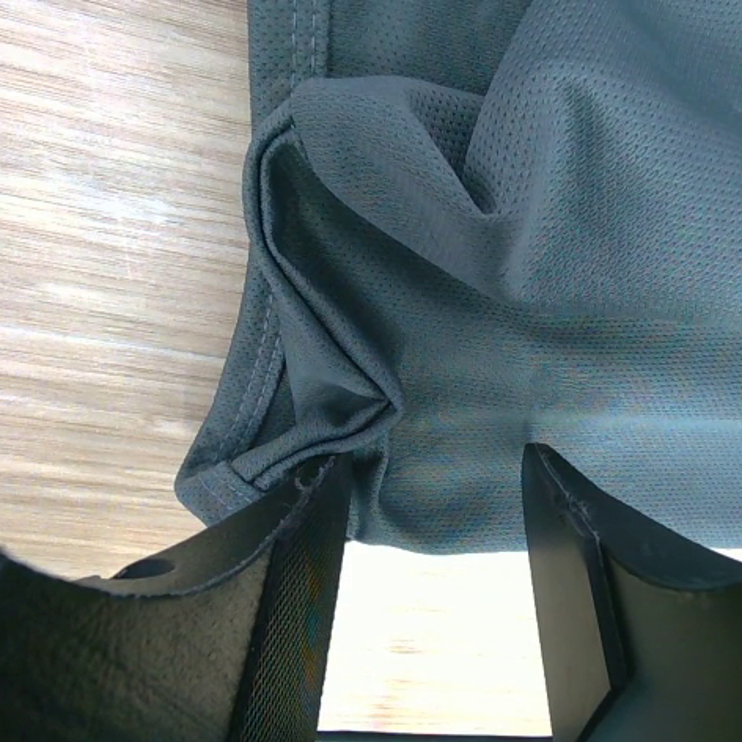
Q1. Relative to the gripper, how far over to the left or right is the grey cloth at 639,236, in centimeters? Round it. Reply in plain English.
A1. Taken left-right from the claw, the grey cloth at 639,236 is located 4 cm right.

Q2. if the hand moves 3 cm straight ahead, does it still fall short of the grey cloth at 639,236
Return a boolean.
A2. false

